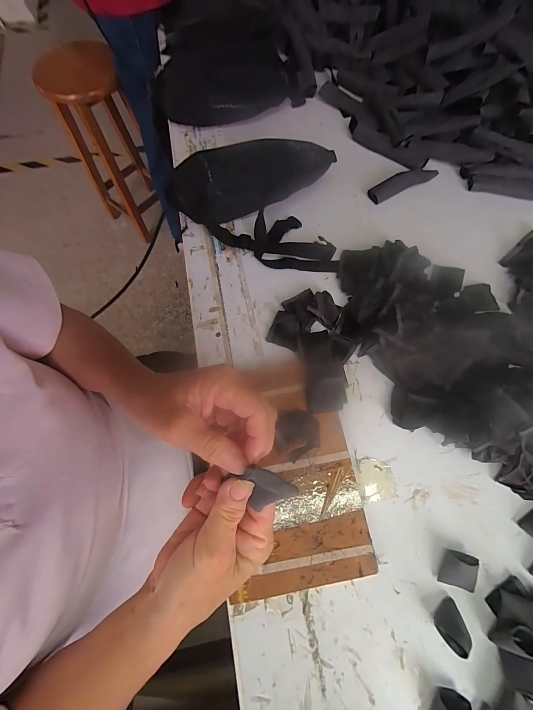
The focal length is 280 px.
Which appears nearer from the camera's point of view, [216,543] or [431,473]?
[216,543]

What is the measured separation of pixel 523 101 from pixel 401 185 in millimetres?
251

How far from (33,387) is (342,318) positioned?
15.16 inches

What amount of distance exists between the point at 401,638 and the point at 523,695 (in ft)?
0.401

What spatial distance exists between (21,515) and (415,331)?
0.445 metres

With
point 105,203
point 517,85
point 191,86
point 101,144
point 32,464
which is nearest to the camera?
point 32,464

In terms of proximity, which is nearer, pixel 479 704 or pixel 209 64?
pixel 479 704

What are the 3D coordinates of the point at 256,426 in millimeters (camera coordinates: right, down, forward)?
(-6, 48, 187)

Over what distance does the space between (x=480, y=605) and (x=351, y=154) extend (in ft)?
2.423

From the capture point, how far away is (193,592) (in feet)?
0.579

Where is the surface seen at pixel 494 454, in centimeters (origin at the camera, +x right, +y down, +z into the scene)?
(29.1, 12.8, 34.7)

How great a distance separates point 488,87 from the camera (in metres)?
0.520

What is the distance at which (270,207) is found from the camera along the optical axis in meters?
0.495

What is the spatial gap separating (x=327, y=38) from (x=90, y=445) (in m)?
0.928

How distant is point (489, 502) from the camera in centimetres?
35.3

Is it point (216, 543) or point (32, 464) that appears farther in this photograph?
point (32, 464)

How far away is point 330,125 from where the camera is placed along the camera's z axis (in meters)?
0.605

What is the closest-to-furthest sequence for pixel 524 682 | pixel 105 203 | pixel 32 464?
pixel 32 464 < pixel 524 682 < pixel 105 203

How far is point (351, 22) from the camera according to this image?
637mm

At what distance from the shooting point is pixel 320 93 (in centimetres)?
61.5

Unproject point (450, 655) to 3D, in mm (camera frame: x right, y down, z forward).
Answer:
(205, 333, 297)

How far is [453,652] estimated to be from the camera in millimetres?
298

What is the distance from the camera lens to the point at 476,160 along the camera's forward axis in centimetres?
52.9
